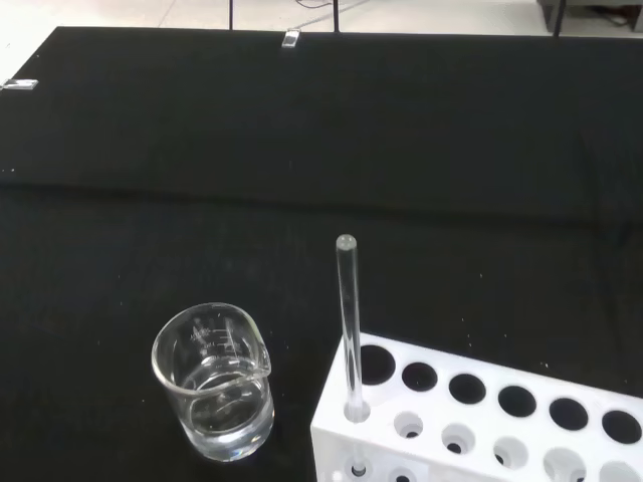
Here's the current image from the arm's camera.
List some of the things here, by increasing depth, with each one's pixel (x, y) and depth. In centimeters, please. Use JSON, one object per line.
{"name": "glass stirring rod", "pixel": [346, 245], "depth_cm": 23.2}
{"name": "white test tube rack", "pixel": [437, 416], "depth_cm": 35.4}
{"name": "glass beaker", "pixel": [212, 363], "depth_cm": 44.4}

